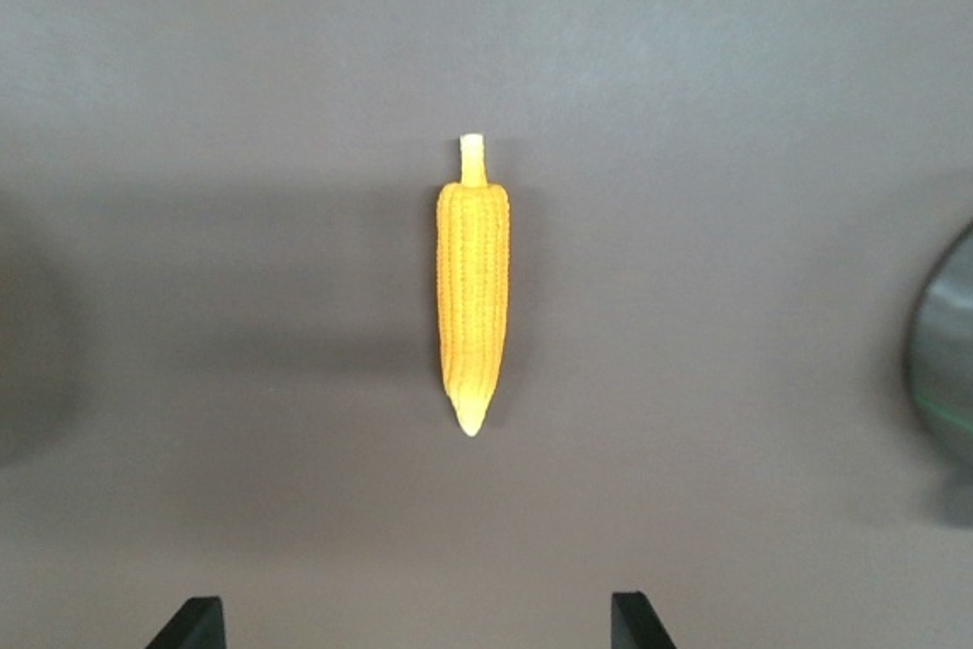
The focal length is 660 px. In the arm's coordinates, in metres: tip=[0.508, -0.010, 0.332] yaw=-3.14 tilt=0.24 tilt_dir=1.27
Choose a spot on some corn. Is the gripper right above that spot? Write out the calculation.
Corn: pixel (472, 284)
Where the gripper would land: (475, 305)
Gap right in the image ≈ -0.001 m
Gap up in the image ≈ 0.014 m
Image right, in the arm's axes = (cos(yaw), sin(yaw)) = (cos(-3.14), sin(-3.14)) = (-1.000, -0.002)
Image up, in the arm's axes = (-sin(yaw), cos(yaw)) = (0.002, -1.000)
Move = gap right × image right + gap up × image up = -0.001 × (-1.000, -0.002) + 0.014 × (0.002, -1.000) = (0.001, -0.014) m
Goal = tip + move = (0.508, -0.010) + (0.001, -0.014) = (0.509, -0.024) m
Length of the move = √(0.001² + (-0.014)²) = 0.014 m
Lined up (within 0.02 m)? 0.014 < 0.02, so yes
